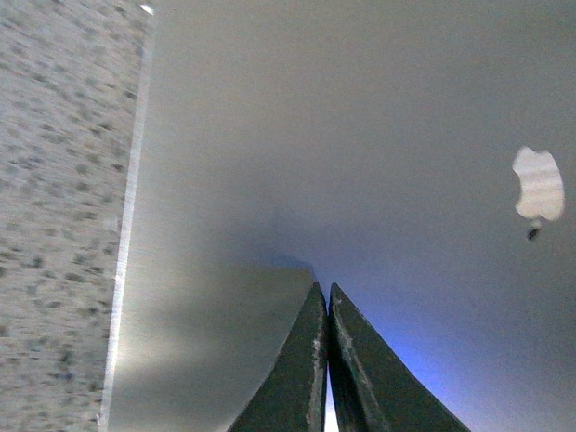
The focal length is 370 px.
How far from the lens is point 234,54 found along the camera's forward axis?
0.331 feet

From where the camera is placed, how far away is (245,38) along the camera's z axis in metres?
0.102

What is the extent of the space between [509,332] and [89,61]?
0.156m

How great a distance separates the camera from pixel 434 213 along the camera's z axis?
4.77 inches

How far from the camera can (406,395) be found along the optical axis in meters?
0.061

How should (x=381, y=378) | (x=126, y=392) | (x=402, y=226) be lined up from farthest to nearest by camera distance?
(x=402, y=226) → (x=126, y=392) → (x=381, y=378)

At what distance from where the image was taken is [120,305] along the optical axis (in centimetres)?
9.0

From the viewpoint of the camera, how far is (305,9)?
0.360 feet

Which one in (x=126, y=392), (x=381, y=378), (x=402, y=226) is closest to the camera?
(x=381, y=378)

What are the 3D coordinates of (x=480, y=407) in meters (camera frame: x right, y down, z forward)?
(0.062, 0.062, 0.119)

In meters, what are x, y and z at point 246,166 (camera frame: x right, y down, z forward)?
(-0.011, -0.013, 0.100)

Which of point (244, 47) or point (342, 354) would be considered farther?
point (244, 47)

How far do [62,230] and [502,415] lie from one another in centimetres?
14.5

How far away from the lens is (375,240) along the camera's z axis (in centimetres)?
11.2

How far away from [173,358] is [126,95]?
69 mm

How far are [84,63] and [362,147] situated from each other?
0.081 m

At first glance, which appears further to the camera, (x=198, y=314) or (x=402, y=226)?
(x=402, y=226)

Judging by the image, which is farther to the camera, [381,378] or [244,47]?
[244,47]

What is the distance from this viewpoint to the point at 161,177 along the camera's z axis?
9.4 centimetres

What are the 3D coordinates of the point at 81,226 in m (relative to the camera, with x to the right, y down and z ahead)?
(-0.052, 0.003, 0.092)

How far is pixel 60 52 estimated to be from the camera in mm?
98

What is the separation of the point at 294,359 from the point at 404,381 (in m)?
0.020
